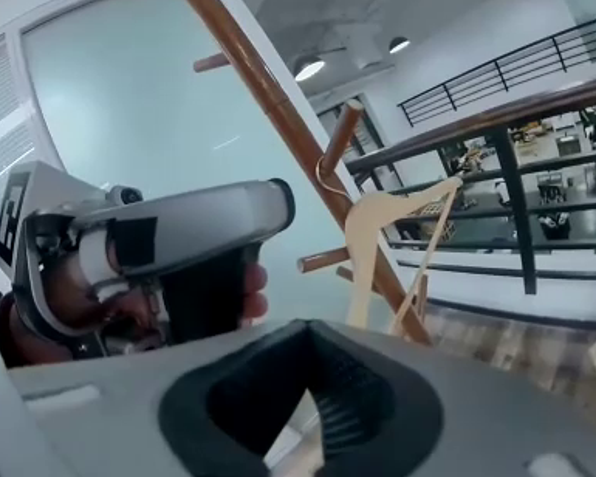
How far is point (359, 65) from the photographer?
3.426 metres

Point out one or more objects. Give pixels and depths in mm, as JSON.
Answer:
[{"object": "black metal railing", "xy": [517, 203], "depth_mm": 721}]

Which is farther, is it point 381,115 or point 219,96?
point 381,115

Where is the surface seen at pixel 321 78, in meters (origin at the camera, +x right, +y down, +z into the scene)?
(0.482, -3.454, 4.339)

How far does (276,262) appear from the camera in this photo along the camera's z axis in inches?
42.95

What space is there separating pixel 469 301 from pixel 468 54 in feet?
21.441

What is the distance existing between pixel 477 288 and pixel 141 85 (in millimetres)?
1976

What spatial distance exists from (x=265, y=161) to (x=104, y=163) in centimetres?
67.1

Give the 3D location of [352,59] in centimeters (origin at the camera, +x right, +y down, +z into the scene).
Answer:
(98.9, -328.7, 351.2)

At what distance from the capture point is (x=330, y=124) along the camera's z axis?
19.623 feet

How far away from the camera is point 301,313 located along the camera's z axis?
3.827 ft

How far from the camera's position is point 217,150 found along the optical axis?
3.056 ft

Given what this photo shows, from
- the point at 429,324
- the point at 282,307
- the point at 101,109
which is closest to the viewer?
the point at 101,109

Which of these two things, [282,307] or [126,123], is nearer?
[126,123]

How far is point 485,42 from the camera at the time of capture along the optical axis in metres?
3.420

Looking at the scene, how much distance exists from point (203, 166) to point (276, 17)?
13.174ft

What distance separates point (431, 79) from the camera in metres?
5.156

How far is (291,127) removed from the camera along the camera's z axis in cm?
25.7
